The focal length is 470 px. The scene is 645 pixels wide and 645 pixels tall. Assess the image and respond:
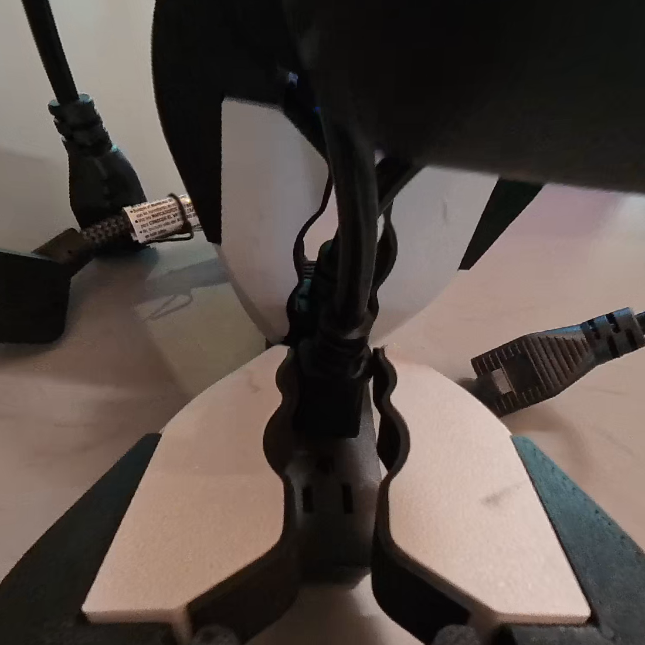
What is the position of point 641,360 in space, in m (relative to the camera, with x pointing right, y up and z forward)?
(0.170, -0.024, 0.243)

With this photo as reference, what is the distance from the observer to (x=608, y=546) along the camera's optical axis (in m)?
0.067

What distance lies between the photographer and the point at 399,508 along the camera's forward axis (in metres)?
0.074

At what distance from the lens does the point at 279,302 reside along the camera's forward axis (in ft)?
0.503

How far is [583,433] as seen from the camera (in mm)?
207

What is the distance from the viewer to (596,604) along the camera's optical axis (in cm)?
5.8

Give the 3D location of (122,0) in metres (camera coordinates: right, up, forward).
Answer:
(-0.159, 0.252, 0.427)

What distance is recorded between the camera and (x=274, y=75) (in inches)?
4.41

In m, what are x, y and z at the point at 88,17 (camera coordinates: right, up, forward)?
(-0.174, 0.222, 0.396)

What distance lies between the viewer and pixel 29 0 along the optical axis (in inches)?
6.40

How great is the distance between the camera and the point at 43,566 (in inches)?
2.59

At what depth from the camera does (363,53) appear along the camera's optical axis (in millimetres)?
42
